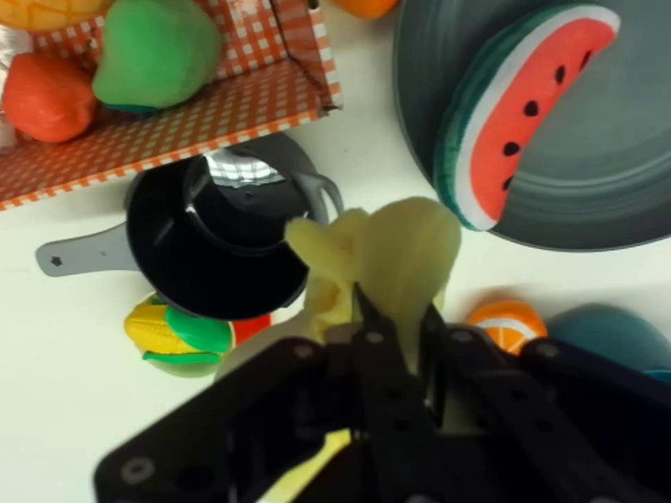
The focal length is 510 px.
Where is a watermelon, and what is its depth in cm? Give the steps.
Position in the image: (528, 65)
Opposite edges: (466, 72), (542, 120)
Size in pixels = sqrt((542 - 466)^2 + (120 - 72)^2) = 90 px
Physical size: about 4.9 cm
Depth = focal length * physical size / size in pixels = 510 * 4.9 / 90 = 27.8 cm
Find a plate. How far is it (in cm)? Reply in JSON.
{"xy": [624, 177], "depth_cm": 34.2}
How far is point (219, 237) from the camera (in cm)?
38.6
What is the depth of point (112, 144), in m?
0.299
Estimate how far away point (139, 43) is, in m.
0.268
